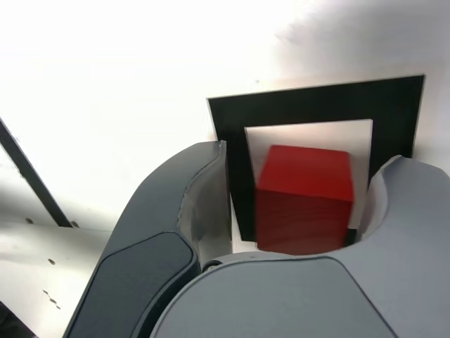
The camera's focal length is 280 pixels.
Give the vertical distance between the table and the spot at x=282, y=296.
101 mm
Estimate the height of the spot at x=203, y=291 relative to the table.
103 mm
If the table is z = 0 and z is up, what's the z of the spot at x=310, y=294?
99 mm
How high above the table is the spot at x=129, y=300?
107 mm
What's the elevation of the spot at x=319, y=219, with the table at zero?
39 mm
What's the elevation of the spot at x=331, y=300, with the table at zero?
100 mm
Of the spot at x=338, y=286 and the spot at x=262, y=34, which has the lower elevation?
the spot at x=262, y=34
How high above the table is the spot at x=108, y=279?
104 mm
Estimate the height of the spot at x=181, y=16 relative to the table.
0 mm
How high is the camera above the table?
133 mm
